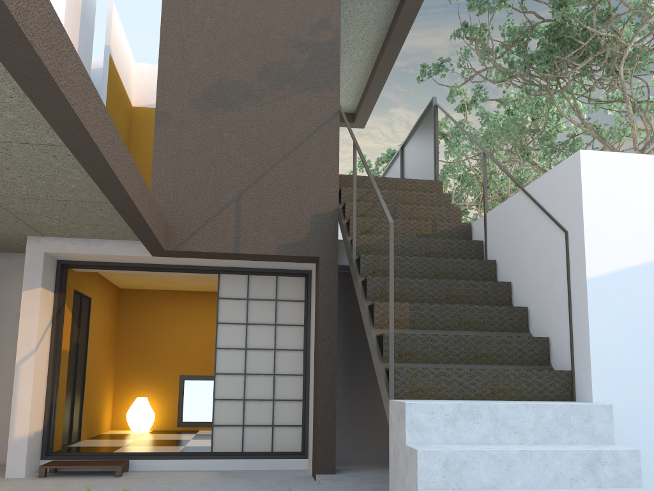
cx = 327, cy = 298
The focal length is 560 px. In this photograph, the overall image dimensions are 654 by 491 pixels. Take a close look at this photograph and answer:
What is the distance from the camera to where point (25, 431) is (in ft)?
16.5

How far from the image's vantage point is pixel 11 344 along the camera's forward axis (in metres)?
5.88

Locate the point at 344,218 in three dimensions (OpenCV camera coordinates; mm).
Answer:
(161, -732, 5173)

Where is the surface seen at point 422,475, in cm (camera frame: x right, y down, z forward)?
(45, 83, 266)

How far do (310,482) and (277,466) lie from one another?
0.76m

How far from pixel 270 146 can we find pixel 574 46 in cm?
329

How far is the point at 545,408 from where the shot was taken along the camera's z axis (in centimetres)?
300

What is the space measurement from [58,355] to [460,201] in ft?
31.3

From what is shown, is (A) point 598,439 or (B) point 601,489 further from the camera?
(A) point 598,439

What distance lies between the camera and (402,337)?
354 centimetres

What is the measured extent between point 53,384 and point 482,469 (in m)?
4.44

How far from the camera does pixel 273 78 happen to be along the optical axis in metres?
5.49

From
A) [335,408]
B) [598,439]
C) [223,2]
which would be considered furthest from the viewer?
[223,2]

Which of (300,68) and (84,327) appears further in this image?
(84,327)

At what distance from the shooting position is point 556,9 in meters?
5.59

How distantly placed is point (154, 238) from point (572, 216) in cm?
320

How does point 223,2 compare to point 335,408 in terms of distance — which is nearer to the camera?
point 335,408

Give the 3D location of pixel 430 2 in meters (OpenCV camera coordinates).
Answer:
(3.48, -9.91, 18.90)

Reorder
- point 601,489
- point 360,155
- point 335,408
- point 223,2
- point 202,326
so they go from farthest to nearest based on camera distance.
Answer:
point 202,326, point 223,2, point 335,408, point 360,155, point 601,489

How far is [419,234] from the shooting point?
497 centimetres

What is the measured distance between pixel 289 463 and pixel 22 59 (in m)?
4.46

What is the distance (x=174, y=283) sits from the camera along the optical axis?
310 inches

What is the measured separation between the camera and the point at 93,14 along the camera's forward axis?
657cm
